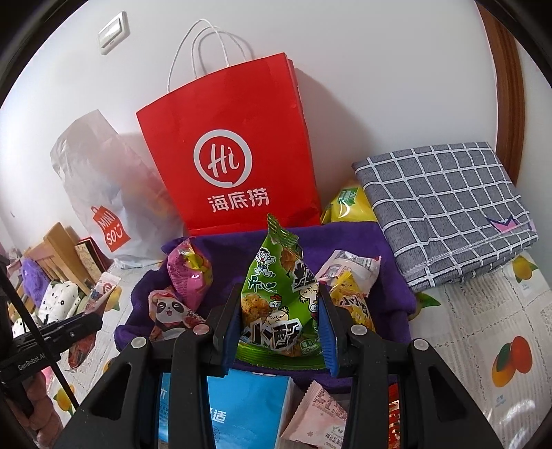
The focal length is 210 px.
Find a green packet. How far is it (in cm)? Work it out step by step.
Location: (280, 289)
Opposite edges: (242, 288), (317, 294)
Size in the image = sqrt((317 - 242)^2 + (294 - 288)^2) = 75 px
Actual size: about 4.0 cm
Depth = focal length * actual size / size in the image = 210 * 4.0 / 75 = 11.2 cm
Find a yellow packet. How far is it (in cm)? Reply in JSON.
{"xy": [349, 206], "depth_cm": 30.3}
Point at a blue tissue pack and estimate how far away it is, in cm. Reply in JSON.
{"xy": [248, 404], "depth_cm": 11.0}
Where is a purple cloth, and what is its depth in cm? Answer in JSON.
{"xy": [230, 253], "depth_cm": 33.3}
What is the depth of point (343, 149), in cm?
34.1
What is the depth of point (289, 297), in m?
0.108
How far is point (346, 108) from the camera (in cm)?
29.8
